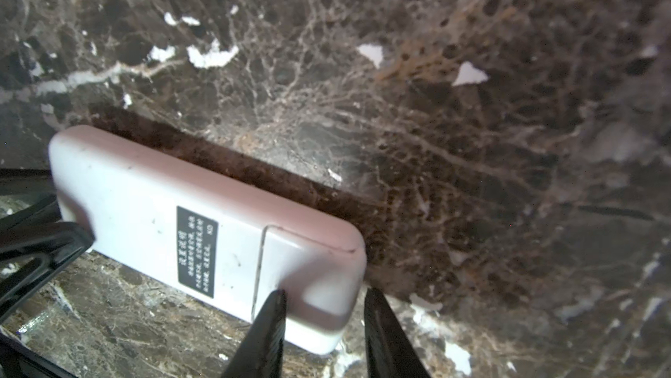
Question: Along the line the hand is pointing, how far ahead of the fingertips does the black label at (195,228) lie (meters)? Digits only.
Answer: 0.012

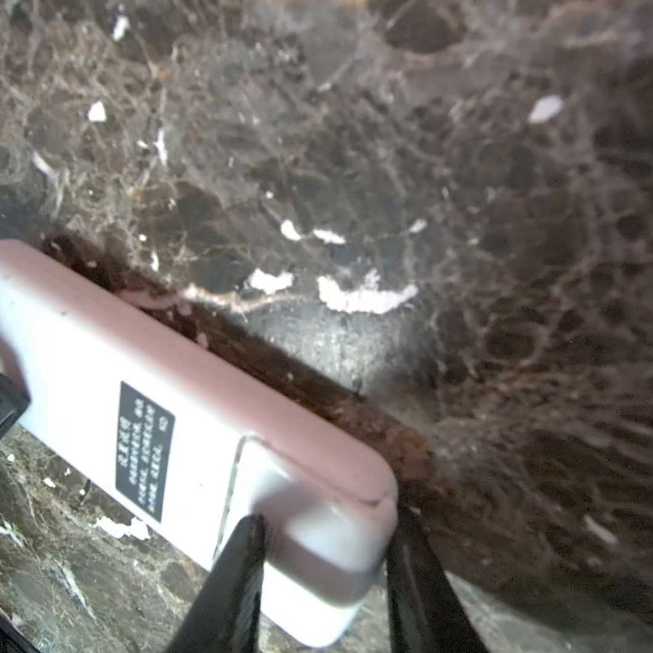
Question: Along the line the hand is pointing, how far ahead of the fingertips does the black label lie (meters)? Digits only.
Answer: 0.015

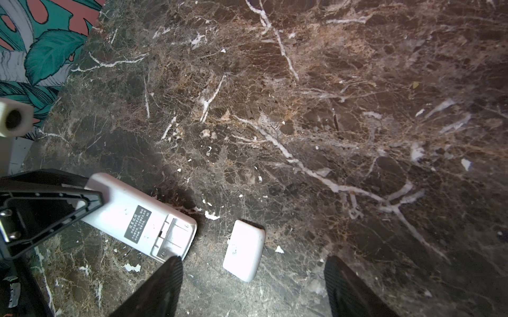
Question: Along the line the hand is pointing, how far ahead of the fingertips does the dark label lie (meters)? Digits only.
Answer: 0.097

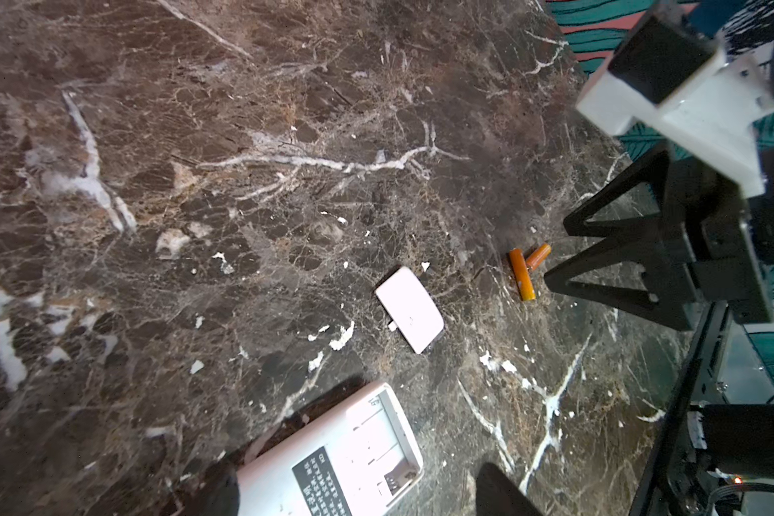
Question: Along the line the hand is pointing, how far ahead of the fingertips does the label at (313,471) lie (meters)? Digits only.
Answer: 0.042

